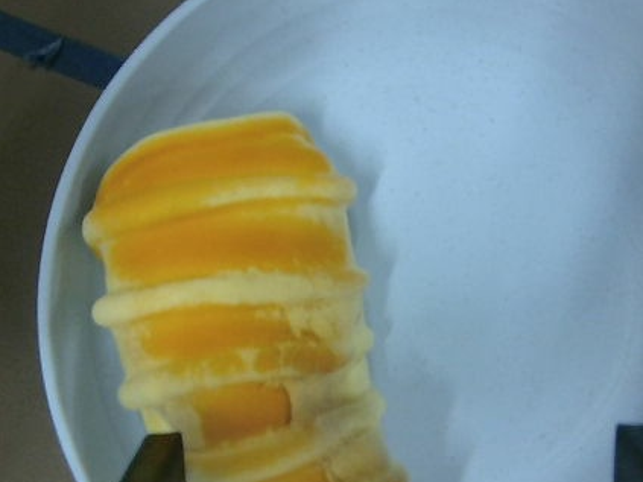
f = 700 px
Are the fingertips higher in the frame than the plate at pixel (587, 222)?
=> no
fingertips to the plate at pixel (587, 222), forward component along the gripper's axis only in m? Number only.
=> 0.043
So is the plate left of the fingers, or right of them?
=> right
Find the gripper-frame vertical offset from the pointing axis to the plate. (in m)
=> 0.045 up
